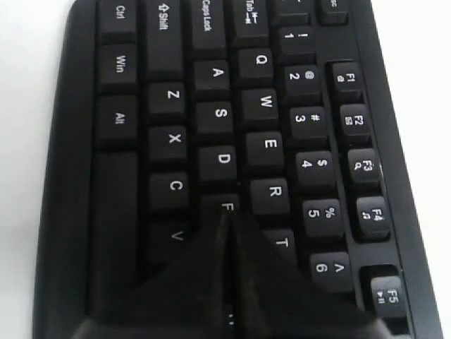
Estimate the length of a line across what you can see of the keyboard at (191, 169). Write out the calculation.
True size ~ 14.3 cm
Edge pixels: (47, 169), (406, 169)
Size in pixels = 406 - 47 = 359 px
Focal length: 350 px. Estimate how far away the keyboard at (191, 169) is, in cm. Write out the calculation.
Distance = focal length * true size / size in pixels = 350 * 14.3 / 359 = 13.9 cm
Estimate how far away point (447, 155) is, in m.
0.166
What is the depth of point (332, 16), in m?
0.155
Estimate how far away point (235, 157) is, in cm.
13.6
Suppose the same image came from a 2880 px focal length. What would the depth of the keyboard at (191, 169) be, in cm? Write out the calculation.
Distance = focal length * true size / size in pixels = 2880 * 14.3 / 359 = 114.7 cm
